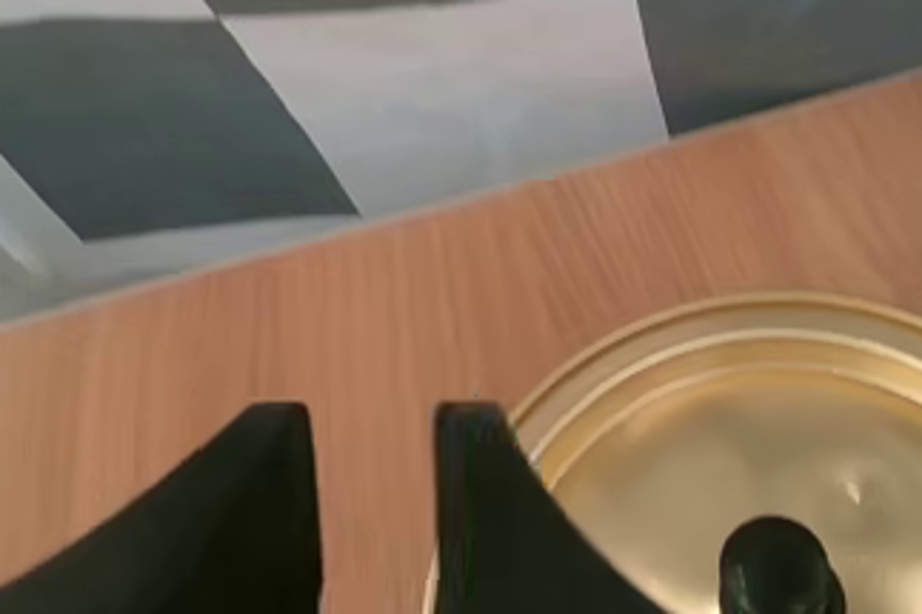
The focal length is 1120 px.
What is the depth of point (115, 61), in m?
0.46
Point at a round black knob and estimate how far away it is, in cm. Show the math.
Location: (780, 589)
Opposite edges: (720, 592), (840, 592)
Span in the image = 840 - 720 = 120 px
Real span ~ 2.5 cm
Depth = focal length * real span / span in the image = 1120 * 2.5 / 120 = 23.3 cm
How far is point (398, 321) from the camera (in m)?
0.41
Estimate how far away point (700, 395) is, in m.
0.30
